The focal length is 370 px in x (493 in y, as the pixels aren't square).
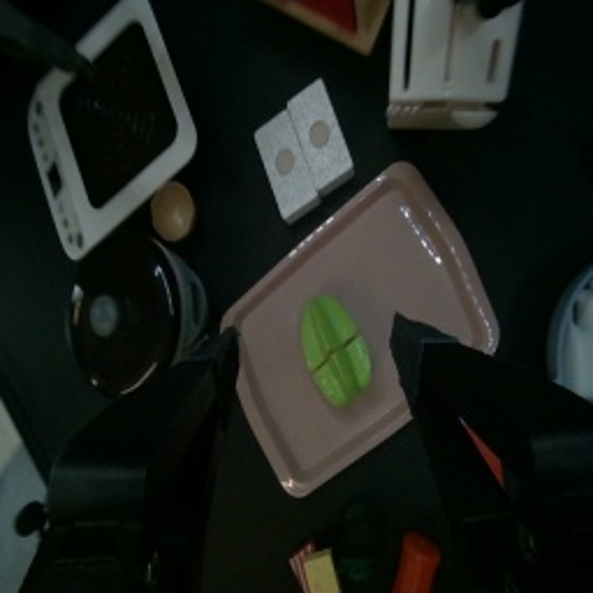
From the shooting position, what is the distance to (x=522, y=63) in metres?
0.344

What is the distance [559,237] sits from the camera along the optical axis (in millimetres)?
329

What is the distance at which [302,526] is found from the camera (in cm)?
37.5

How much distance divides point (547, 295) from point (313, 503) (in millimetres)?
270

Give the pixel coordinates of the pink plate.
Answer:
(427,244)

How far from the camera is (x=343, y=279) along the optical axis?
37.3cm

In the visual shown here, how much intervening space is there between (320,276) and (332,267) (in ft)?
0.046

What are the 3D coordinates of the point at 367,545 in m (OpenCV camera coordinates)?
(0.065, 0.178, 0.342)

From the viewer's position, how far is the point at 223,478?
15.77 inches

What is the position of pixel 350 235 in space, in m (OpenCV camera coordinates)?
(0.054, -0.046, 0.378)

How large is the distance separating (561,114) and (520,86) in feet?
0.136

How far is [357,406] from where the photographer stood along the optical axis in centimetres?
36.2

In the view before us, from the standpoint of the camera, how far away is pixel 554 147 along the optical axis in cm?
33.4

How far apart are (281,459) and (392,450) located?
11.2 cm

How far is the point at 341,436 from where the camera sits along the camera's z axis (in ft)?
1.209
